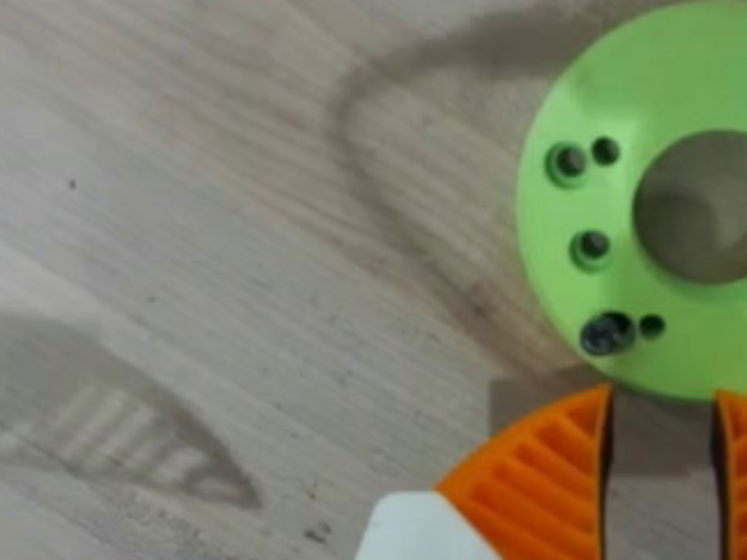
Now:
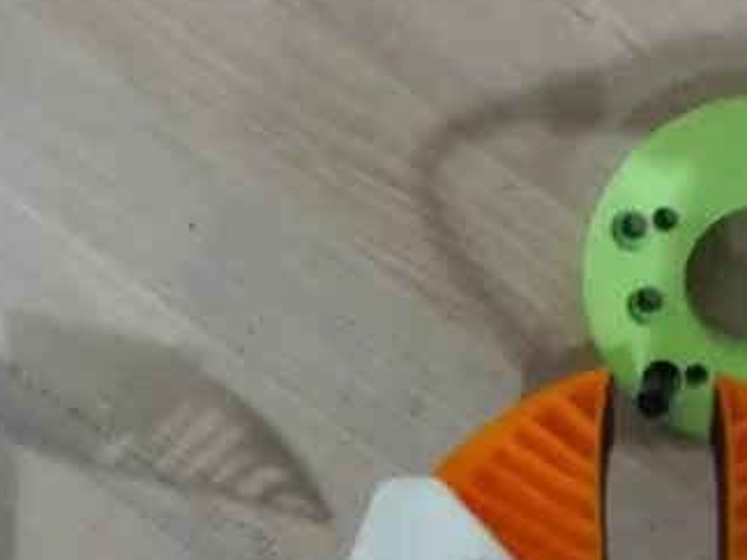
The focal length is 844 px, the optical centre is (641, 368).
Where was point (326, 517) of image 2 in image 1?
[254, 500]
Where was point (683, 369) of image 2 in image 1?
[637, 321]
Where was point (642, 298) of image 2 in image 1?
[586, 243]
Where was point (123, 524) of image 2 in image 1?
[30, 519]
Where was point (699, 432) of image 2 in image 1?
[656, 387]
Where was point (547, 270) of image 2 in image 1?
[479, 215]
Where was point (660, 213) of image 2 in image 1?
[600, 144]
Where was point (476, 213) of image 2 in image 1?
[394, 153]
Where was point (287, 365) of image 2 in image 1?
[195, 335]
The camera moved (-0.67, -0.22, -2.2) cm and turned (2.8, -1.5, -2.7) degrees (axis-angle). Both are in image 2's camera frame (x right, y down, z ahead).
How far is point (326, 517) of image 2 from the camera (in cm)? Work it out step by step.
Match in image 1: (254, 500)
Lens distortion: small
Corrected for the turn = (254, 500) rotated by (-2.8, 1.5, 2.7) degrees = (271, 523)
Shift in x = 271 − 326 = -55 px
Pixels from centre = 271 − 641 = -370 px
Depth = (focal length × move right − pixels from centre × move ahead) ÷ shift = (844 × (-0.67) − (-370) × (-2.2)) ÷ (-55) = (-565.48 − 814) ÷ (-55) = -1379.48 ÷ (-55) = 25.1 cm
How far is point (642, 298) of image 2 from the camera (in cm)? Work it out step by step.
Match in image 1: (586, 243)
Lens distortion: small
Corrected for the turn = (586, 243) rotated by (-2.8, 1.5, 2.7) degrees = (613, 283)
Shift in x = 613 − 642 = -29 px
Pixels from centre = 613 − 641 = -28 px
Depth = (focal length × move right − pixels from centre × move ahead) ÷ shift = (844 × (-0.67) − (-28) × (-2.2)) ÷ (-29) = (-565.48 − 61.6) ÷ (-29) = -627.08 ÷ (-29) = 21.6 cm
